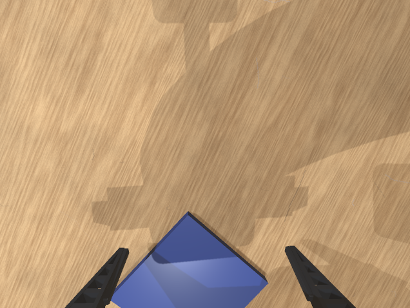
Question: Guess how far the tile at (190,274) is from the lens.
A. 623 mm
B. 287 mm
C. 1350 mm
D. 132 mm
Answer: D

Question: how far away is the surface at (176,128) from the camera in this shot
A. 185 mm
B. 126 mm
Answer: B

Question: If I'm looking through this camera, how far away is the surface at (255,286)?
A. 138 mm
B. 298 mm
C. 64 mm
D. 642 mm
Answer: A

